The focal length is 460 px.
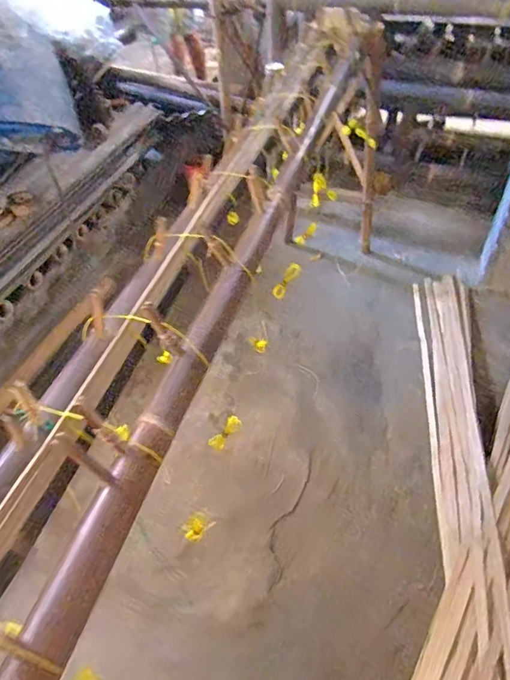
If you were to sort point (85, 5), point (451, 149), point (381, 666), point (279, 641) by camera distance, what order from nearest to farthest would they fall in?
point (381, 666) < point (279, 641) < point (85, 5) < point (451, 149)

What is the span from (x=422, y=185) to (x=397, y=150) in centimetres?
19.7

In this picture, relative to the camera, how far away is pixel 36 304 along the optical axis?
5.601 feet

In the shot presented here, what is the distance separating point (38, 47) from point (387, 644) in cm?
192.7

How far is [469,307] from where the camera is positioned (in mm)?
1636

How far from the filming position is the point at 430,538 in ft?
3.941

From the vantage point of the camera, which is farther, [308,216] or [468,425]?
[308,216]

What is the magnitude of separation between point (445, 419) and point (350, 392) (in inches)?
12.50

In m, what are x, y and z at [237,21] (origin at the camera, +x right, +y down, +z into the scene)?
(-0.080, -1.443, 2.067)

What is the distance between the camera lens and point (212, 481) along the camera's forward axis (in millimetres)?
1418

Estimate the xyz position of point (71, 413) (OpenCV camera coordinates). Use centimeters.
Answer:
(-20.3, 8.1, 50.6)

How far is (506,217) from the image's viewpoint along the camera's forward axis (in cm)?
153.7

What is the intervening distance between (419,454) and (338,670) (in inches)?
23.91

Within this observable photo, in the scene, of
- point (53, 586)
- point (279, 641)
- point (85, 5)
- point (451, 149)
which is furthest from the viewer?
point (451, 149)

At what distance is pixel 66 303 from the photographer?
1.870m

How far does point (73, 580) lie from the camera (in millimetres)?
439

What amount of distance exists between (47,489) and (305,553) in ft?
3.158

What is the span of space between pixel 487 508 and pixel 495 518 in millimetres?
33

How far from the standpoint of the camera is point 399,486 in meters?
1.317

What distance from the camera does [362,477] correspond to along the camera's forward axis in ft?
4.387

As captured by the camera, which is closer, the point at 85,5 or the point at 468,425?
the point at 468,425

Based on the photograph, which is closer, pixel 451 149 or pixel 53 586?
pixel 53 586

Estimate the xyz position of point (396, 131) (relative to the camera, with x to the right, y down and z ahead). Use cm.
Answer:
(63.1, -92.7, 203.1)
